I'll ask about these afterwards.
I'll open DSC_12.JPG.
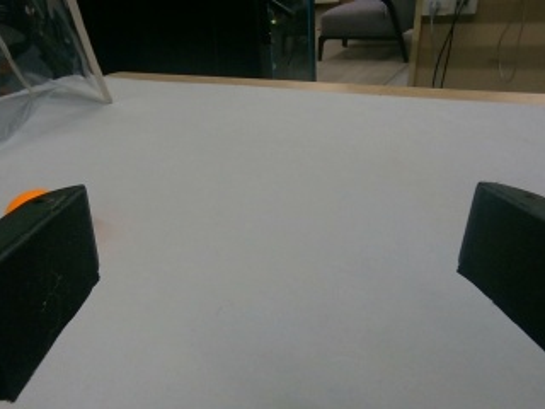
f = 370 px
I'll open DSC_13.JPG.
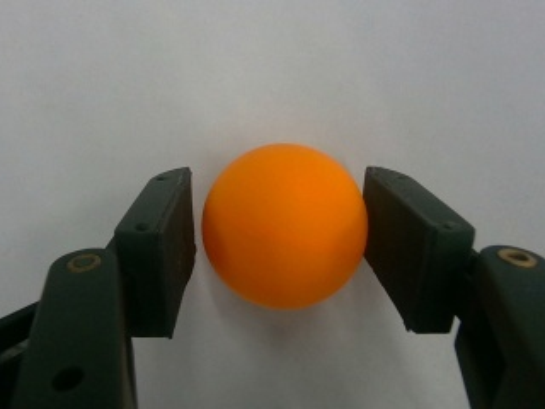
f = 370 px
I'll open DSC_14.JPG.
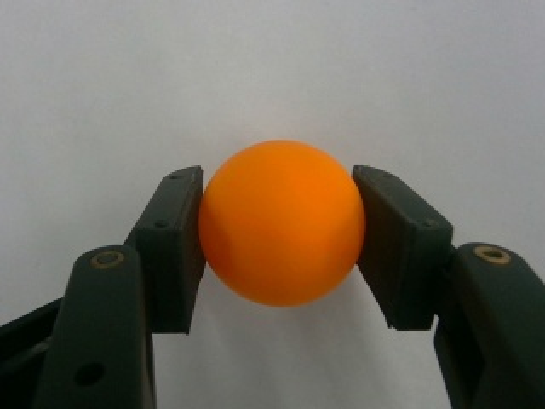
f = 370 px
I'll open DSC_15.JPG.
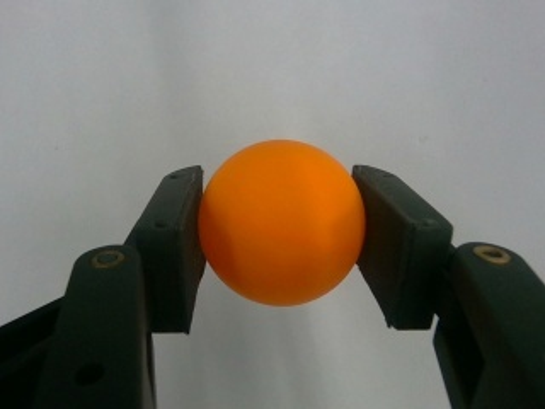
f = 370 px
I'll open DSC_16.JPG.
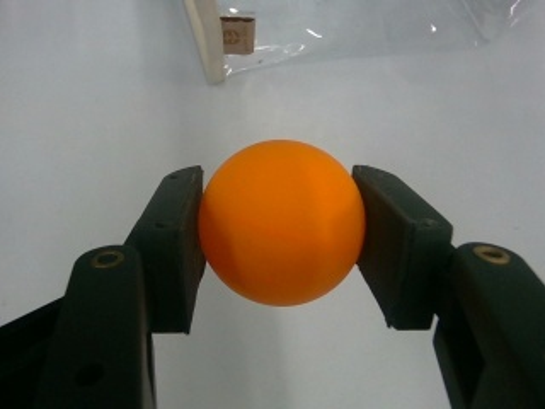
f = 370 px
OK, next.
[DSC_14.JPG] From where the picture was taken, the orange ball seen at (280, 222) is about 8.5 centimeters away.
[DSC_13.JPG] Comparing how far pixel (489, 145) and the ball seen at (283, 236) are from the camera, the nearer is the ball seen at (283, 236).
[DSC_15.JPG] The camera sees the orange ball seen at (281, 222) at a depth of 8.8 centimeters.
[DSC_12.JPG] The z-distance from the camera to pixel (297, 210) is 25.1 centimeters.
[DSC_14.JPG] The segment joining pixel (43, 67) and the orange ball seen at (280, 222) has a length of 10.7 centimeters.
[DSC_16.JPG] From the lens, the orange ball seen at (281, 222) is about 8.8 centimeters away.
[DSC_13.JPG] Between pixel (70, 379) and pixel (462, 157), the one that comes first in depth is pixel (70, 379).
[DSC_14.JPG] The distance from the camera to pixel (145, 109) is 12.7 centimeters.
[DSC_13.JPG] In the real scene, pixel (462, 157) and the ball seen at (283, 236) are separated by 7.1 centimeters, point to point.
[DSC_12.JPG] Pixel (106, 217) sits 26.1 centimeters from the camera.
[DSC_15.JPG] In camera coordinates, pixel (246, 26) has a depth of 18.7 centimeters.
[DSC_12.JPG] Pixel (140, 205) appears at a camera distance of 27.2 centimeters.
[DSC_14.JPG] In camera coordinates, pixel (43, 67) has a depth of 12.7 centimeters.
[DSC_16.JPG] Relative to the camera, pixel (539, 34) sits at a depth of 24.2 centimeters.
